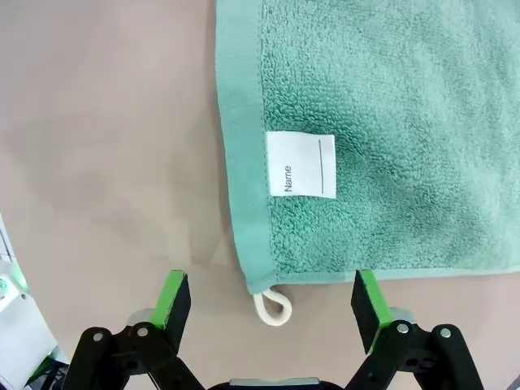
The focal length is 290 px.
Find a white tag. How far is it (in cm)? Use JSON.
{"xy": [301, 162], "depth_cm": 13.3}
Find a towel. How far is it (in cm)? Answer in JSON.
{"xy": [397, 106], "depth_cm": 12.3}
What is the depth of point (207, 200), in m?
0.14
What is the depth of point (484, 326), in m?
0.19
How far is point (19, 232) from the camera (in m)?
0.15
